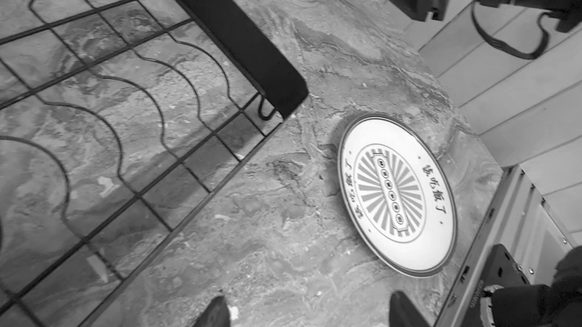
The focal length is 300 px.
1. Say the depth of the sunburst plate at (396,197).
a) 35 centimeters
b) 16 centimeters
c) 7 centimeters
a)
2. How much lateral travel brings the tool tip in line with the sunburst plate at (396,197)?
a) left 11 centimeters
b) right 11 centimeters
b)
